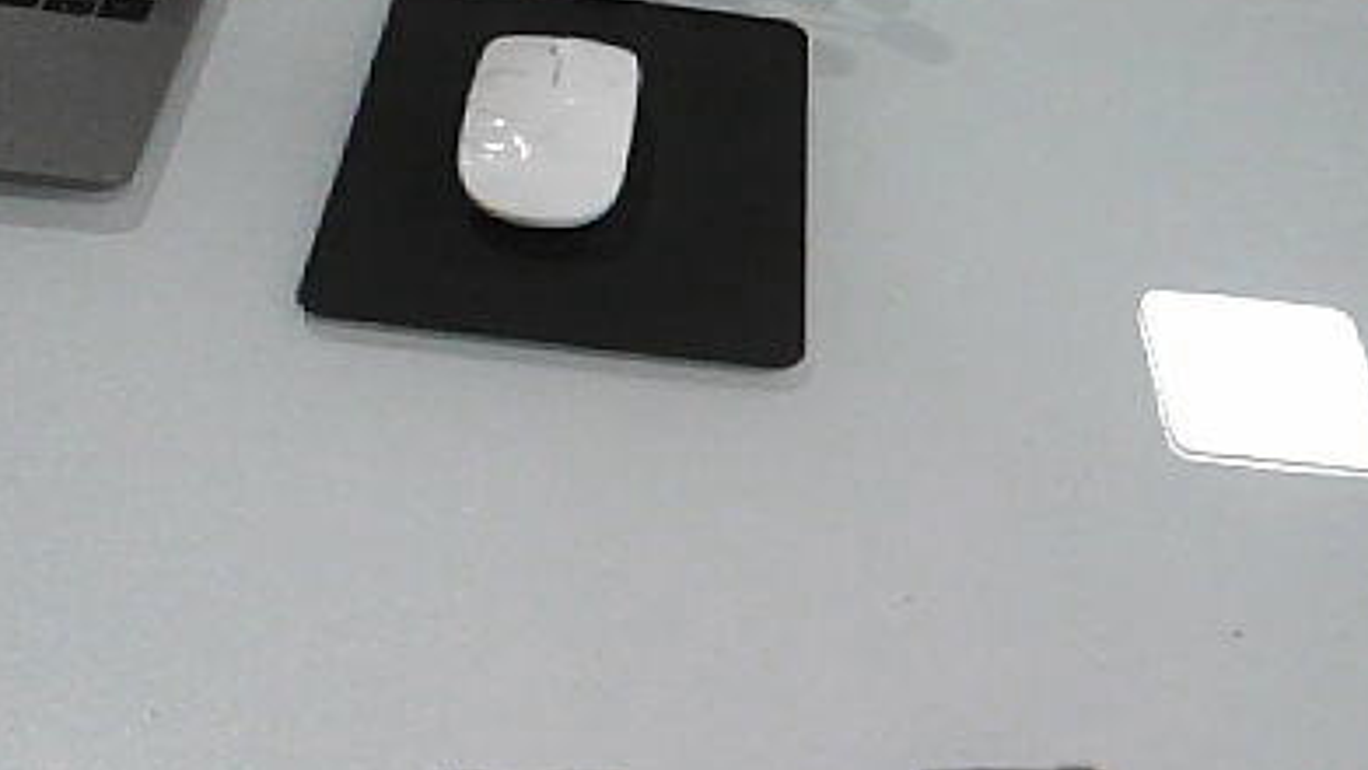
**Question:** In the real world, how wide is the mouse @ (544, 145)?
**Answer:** 58 mm

